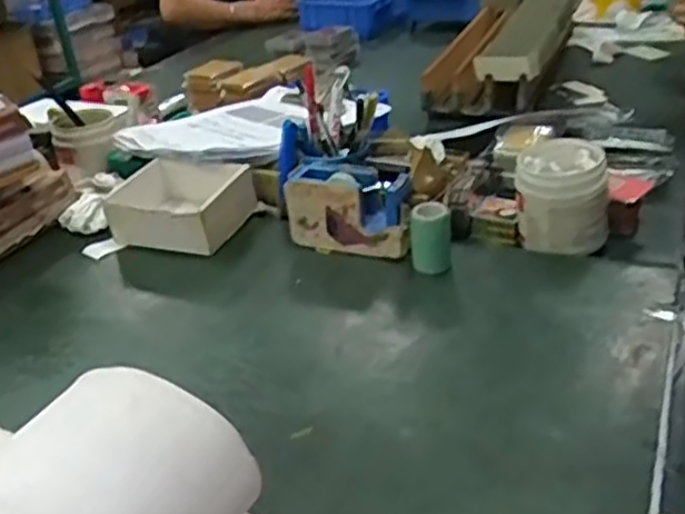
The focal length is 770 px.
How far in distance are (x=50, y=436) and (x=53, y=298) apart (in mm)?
414

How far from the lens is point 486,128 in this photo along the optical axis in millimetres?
1027

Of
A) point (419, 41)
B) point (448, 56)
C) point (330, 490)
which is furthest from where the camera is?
point (419, 41)

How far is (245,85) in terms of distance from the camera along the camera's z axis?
124.9 cm

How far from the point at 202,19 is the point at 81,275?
3.758 feet

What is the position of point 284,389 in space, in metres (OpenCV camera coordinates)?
(-0.048, 0.110, 0.638)

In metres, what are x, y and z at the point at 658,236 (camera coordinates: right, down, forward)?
(0.349, -0.023, 0.849)

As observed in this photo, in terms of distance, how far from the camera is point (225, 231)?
0.864 metres

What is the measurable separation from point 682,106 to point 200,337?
832mm

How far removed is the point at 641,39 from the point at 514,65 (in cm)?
46.5

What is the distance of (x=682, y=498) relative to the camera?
52.4 centimetres

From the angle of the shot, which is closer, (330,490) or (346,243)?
(330,490)

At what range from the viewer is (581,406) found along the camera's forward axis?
1.954 feet

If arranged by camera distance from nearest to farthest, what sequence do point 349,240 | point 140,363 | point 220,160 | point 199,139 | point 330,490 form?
point 330,490
point 140,363
point 349,240
point 220,160
point 199,139

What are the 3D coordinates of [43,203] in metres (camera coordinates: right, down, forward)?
(-0.361, -0.065, 0.930)

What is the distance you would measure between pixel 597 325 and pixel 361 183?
0.287 m

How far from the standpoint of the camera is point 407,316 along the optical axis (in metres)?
0.746

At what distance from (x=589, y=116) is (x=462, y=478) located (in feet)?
2.196

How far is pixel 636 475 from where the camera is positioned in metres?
0.537

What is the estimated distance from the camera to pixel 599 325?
0.674 metres

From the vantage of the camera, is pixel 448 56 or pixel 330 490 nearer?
pixel 330 490

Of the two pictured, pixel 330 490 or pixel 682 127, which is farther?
pixel 682 127

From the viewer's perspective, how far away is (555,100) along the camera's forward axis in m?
1.217
